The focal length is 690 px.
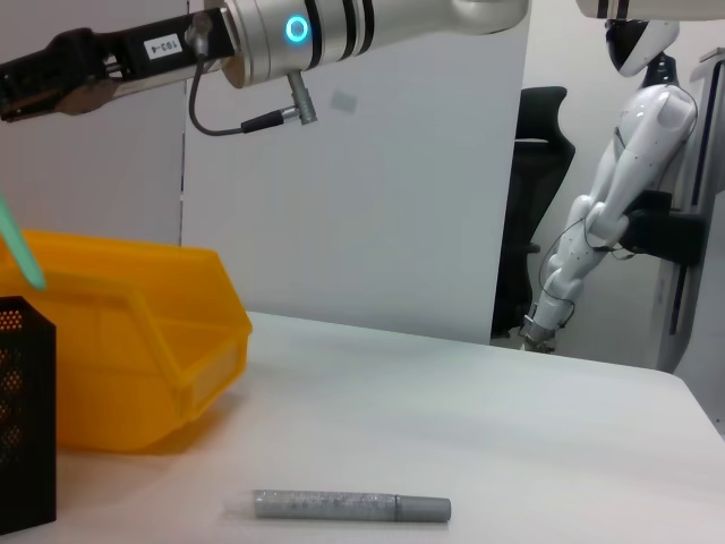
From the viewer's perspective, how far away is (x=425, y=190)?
2.694 feet

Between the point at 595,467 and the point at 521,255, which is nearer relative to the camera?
the point at 595,467

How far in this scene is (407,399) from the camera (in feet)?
1.969

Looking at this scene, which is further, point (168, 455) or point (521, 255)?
point (521, 255)

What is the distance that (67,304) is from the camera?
433 mm

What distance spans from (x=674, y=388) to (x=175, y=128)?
624mm

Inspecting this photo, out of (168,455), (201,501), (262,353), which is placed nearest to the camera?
(201,501)

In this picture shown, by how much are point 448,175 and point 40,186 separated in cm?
45.5

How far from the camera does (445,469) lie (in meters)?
0.475

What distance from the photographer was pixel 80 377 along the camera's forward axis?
44.6cm

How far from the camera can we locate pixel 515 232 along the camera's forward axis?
221.7cm

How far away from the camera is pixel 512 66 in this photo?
2.585 ft

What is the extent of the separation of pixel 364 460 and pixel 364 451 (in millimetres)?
14

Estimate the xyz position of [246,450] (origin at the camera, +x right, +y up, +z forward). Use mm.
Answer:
(-75, -122, 480)

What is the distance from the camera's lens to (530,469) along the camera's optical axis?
486 mm

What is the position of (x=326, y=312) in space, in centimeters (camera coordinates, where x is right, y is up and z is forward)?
(-3.5, -4.7, 86.6)

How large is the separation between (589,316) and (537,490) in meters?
2.235

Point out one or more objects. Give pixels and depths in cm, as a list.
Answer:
- pen holder (23,421): 35.4 cm
- glue stick (352,506): 39.5 cm
- yellow trash can (137,341): 43.1 cm
